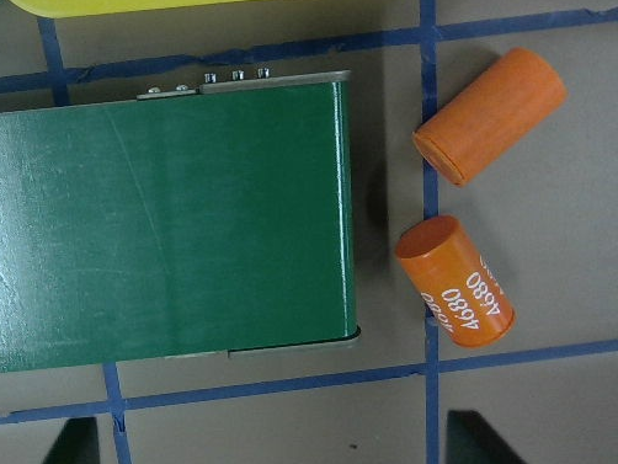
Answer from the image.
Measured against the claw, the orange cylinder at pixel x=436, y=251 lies right.
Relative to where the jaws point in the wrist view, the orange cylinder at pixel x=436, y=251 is 16 mm up.
